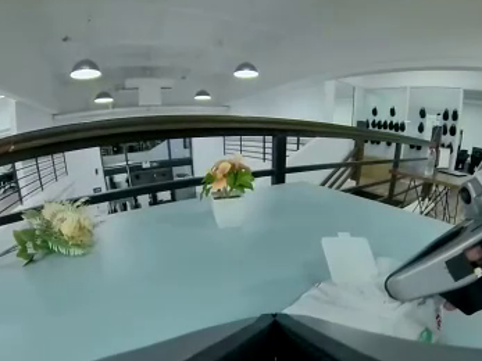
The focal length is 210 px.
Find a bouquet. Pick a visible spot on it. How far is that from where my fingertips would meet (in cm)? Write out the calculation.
Where the fingertips would meet: pixel (285, 304), depth ≈ 11.0 cm
Bouquet: pixel (231, 178), depth ≈ 40.9 cm
Ahead = object depth − fingertip depth = 40.9 − 11.0 = 29.9 cm
Right of the fingertips ≈ -8.7 cm
Down from the fingertips ≈ -11.3 cm
Total distance = √(ahead² + right² + down²) = √(29.9² + (-8.7)² + (-11.3)²) = 33.1 cm
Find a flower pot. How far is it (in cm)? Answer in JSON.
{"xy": [228, 210], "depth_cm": 41.9}
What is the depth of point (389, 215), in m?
0.527
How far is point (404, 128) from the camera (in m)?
4.279
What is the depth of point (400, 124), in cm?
432.8
